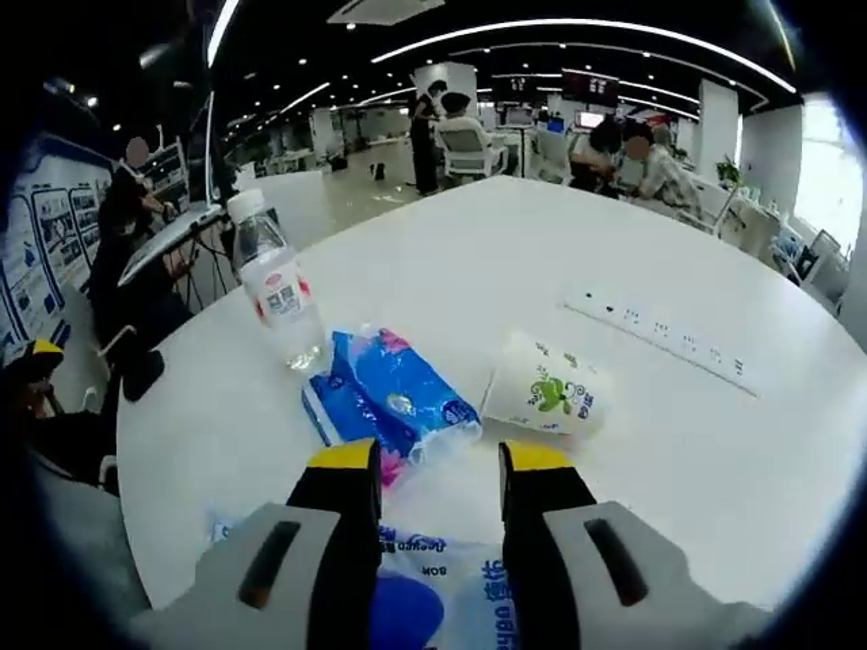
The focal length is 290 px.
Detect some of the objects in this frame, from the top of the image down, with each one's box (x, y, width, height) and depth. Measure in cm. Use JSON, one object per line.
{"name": "computer monitor", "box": [505, 107, 27, 19], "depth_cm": 272.9}
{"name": "computer monitor", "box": [576, 111, 28, 18], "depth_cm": 209.9}
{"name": "white office chair", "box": [436, 116, 72, 61], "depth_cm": 229.8}
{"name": "white office chair", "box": [535, 130, 37, 56], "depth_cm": 205.5}
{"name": "clear plastic bottle", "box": [228, 188, 100, 186], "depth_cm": 20.2}
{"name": "blue white plastic package", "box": [302, 329, 179, 157], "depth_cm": 19.8}
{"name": "white paper cup", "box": [482, 332, 129, 104], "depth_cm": 16.7}

